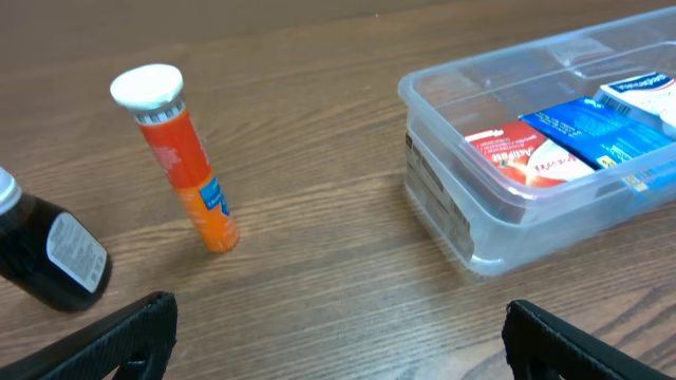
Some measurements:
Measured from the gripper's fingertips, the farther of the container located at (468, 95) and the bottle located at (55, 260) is the container.
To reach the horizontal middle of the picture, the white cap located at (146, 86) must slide right.
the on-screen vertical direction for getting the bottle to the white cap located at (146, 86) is up
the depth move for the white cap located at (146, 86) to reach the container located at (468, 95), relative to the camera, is farther
